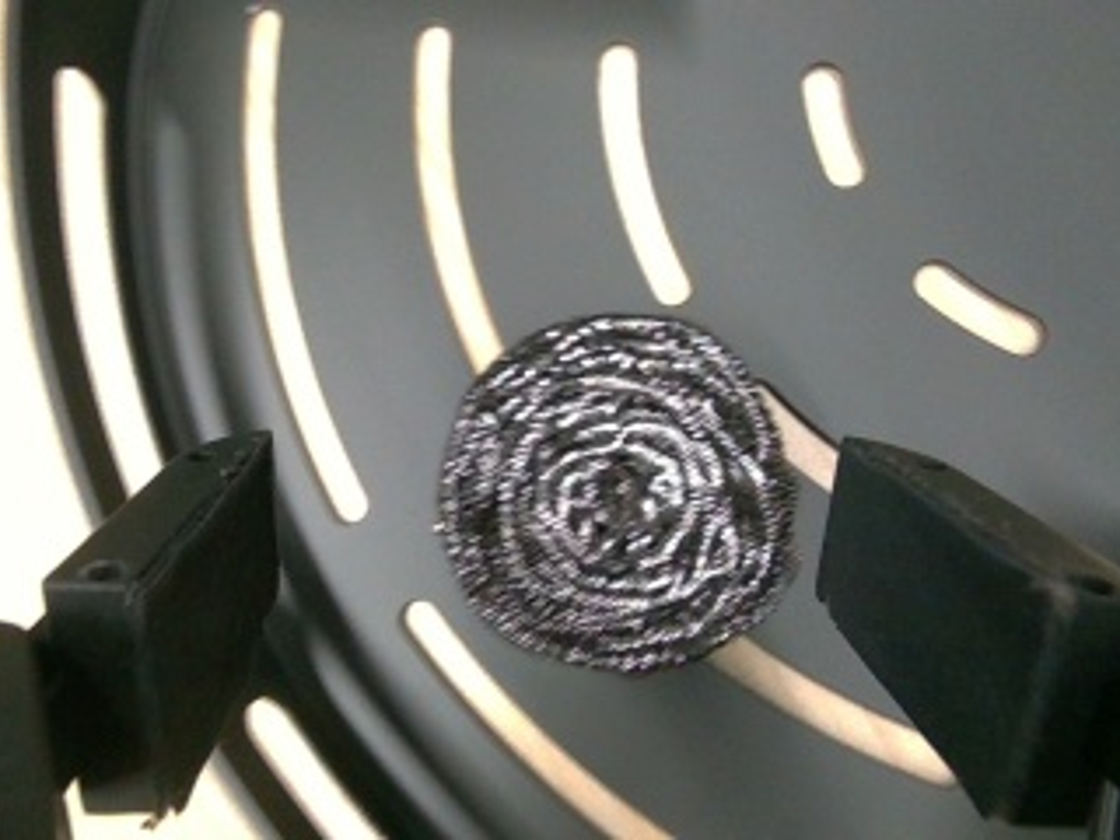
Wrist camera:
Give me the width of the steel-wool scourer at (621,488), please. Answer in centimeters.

Around 5.5 cm across.

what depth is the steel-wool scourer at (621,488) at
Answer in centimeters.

Roughly 11.7 cm from the viewpoint.

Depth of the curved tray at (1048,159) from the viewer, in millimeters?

Approximately 145 mm.

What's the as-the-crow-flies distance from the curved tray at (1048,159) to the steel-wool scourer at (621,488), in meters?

roughly 0.110 m

